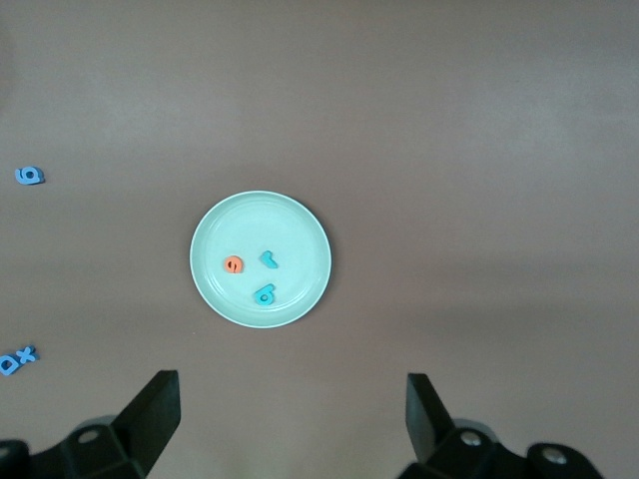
Query: Width across the plate, please.
Result: 7.8 inches
